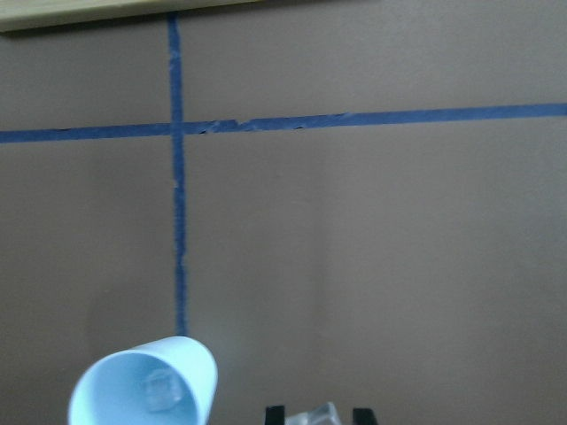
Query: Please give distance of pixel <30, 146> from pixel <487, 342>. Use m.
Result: approximately 0.390 m
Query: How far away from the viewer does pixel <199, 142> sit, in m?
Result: approximately 0.326 m
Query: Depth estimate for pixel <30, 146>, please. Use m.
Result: approximately 0.334 m
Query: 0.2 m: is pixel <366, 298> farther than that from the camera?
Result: yes
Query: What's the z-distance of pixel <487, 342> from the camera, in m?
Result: approximately 0.304 m
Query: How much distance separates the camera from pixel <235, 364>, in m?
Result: approximately 0.313 m
